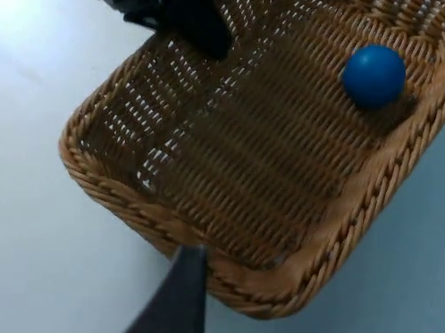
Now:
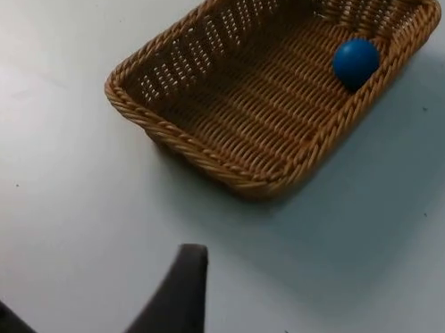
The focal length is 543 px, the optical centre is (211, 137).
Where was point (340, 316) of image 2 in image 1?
out of view
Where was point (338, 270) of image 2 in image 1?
out of view
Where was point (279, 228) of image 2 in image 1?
hidden
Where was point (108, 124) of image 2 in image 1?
hidden
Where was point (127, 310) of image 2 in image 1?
out of view
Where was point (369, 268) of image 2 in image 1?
out of view
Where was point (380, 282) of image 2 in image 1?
out of view
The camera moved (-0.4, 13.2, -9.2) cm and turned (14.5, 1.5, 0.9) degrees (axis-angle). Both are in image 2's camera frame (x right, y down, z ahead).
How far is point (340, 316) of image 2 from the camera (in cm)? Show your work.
In image 1: out of view, so can't triangulate
Depth ≈ 39.0 cm
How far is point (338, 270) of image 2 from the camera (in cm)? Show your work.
In image 1: out of view, so can't triangulate
Depth ≈ 41.2 cm
